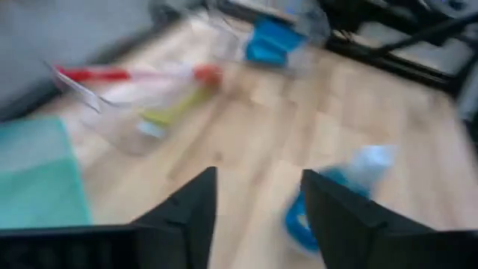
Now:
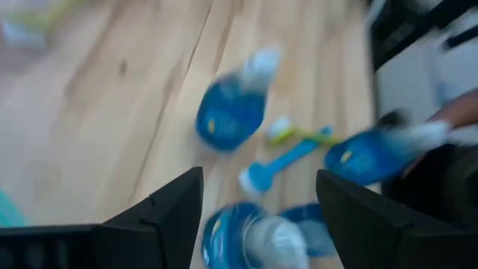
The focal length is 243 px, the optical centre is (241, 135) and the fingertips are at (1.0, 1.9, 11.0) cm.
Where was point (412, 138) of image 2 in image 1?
out of view
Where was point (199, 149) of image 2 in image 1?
[286, 247]
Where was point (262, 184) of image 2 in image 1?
out of view
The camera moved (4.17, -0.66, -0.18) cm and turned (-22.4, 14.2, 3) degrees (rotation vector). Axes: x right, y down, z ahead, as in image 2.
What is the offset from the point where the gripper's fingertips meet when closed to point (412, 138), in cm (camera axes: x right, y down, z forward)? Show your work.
Same point in image 1: out of view, so can't triangulate
Depth by eye: about 27.3 cm
Right of the camera: about 19.5 cm
Down from the camera: about 0.3 cm
From the fingertips = (right, down, depth) - fingertips = (19.5, 0.3, 27.3) - (1.0, 1.9, 11.0) = (18.5, -1.6, 16.3) cm
Would closing now pinch that exact spot? no
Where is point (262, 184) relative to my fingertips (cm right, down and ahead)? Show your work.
Same point in image 1: out of view, so can't triangulate
Depth by eye: about 32.6 cm
Right of the camera = (x - centre x) * depth / focal length = (262 - 241) * 32.6 / 243 = 2.8 cm
Down from the camera = (y - centre y) * depth / focal length = (184 - 135) * 32.6 / 243 = 6.6 cm
From the fingertips = (right, down, depth) - fingertips = (2.8, 6.6, 32.6) - (1.0, 1.9, 11.0) = (1.8, 4.7, 21.6) cm
Would closing now pinch that exact spot? no
